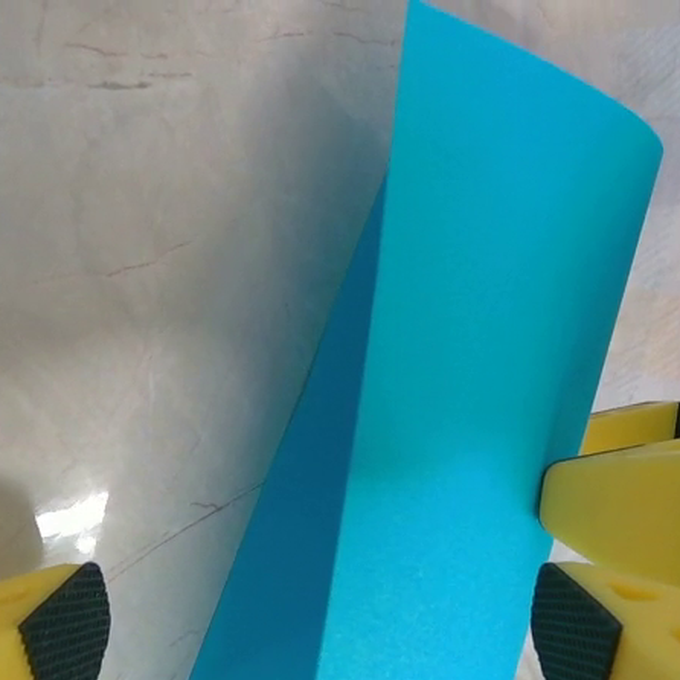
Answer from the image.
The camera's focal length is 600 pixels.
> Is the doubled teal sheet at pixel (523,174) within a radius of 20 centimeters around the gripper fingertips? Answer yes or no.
Yes.
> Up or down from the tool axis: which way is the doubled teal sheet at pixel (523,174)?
Up.
